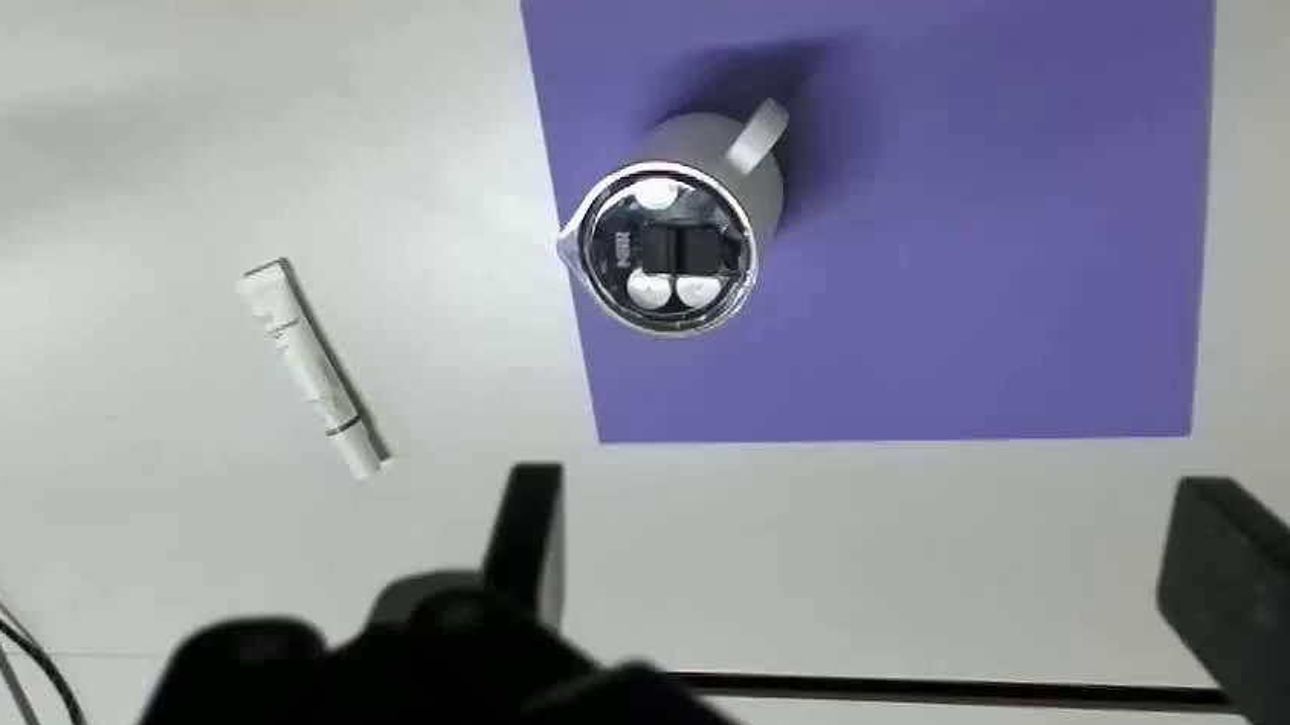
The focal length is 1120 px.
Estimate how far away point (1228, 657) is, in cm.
14.5
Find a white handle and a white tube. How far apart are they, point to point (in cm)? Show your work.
White handle: at (767, 124), depth ≈ 50.3 cm
White tube: at (270, 292), depth ≈ 67.7 cm
Offset in the image plane ≈ 29.0 cm
Depth offset = 67.7 − 50.3 = 17.4 cm
Distance = √(offset in the image plane² + depth offset²) = √(29.0² + 17.4²) = 33.8 cm
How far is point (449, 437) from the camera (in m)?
0.711
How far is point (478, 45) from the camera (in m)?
0.592
